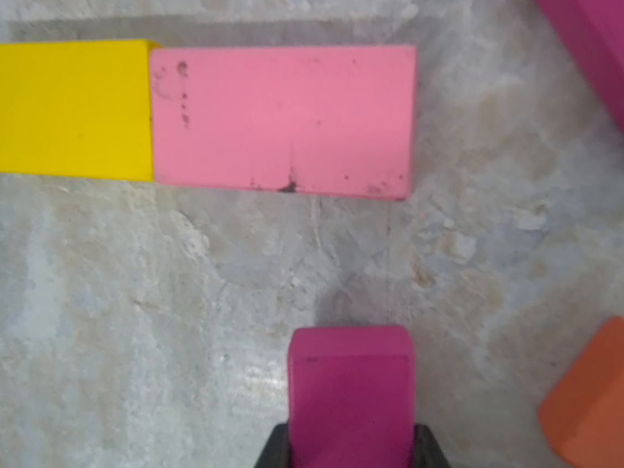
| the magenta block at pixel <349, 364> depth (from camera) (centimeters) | 7.9 |
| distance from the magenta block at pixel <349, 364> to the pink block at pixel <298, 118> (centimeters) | 5.1 |
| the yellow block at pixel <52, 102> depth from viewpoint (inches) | 3.7 |
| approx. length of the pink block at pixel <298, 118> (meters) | 0.061 |
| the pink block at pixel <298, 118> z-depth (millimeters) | 81 |
